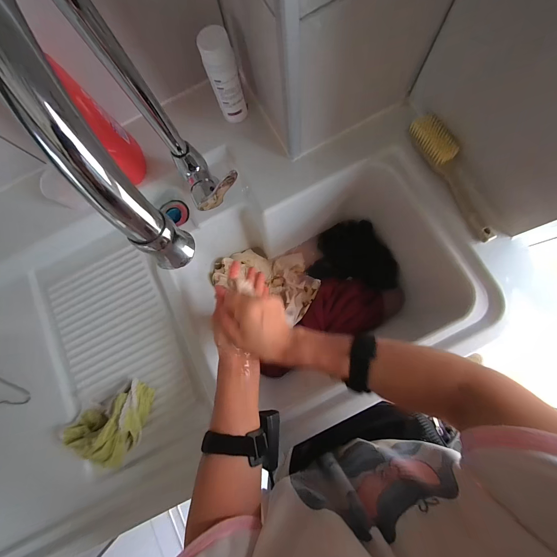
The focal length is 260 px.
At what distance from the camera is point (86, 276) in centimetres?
53.1

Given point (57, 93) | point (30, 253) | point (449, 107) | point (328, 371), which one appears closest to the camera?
point (57, 93)

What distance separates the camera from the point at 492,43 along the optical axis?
1.110 feet

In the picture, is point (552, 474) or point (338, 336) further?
point (338, 336)

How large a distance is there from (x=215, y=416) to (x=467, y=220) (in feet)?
1.562

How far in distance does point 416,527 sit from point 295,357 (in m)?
0.180

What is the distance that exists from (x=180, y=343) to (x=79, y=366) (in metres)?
0.192

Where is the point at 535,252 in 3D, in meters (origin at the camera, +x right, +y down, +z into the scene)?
(0.824, -0.083, 0.846)

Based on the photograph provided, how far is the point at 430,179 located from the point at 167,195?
0.486 m

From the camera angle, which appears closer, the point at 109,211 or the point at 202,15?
the point at 109,211

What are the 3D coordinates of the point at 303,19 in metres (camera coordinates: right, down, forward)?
(0.024, -0.254, 0.259)

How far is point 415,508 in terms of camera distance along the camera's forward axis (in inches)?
8.85

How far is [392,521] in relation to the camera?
0.222 meters

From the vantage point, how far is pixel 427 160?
433 millimetres

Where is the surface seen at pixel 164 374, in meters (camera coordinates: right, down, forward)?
(-0.201, 0.170, 0.466)

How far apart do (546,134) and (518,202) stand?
95 millimetres

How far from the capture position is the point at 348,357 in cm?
31.2

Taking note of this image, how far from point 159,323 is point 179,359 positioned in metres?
0.078

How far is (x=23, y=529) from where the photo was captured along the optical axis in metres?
0.656

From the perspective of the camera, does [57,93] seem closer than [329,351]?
Yes

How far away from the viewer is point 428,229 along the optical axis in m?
0.462

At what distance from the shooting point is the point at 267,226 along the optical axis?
0.506m

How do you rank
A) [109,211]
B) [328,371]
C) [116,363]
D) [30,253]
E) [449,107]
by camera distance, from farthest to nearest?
[30,253]
[116,363]
[449,107]
[328,371]
[109,211]
